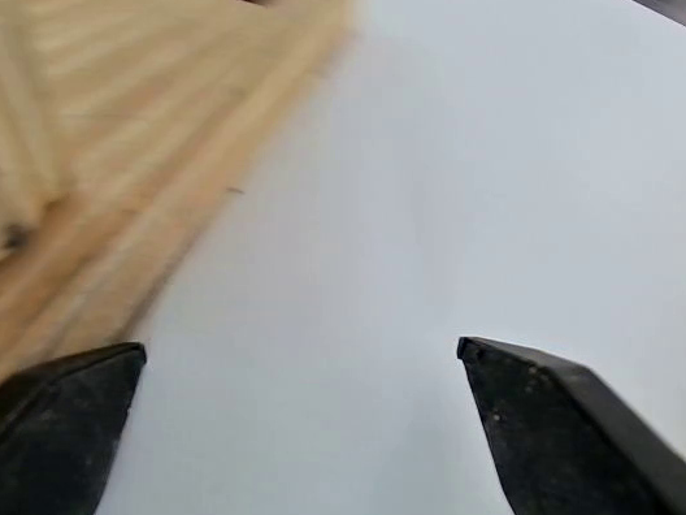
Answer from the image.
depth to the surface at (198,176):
12 cm
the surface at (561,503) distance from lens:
6 cm
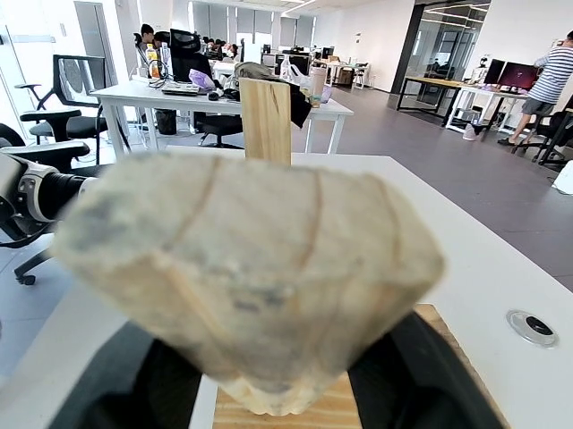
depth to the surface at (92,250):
4 cm
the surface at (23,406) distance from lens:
22 cm
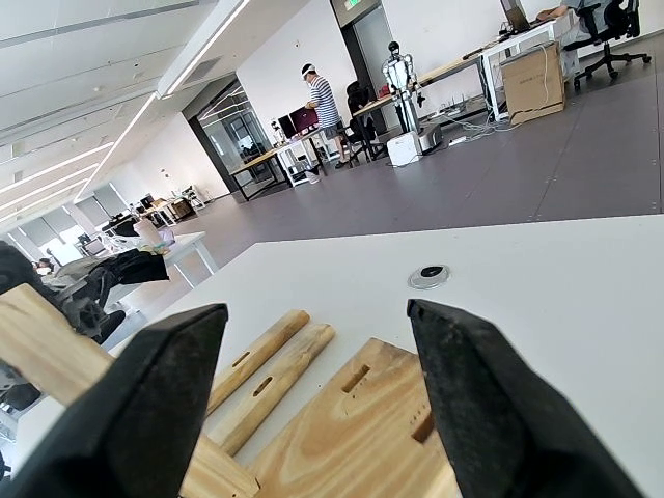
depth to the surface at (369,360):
30 cm
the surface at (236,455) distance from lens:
32 cm
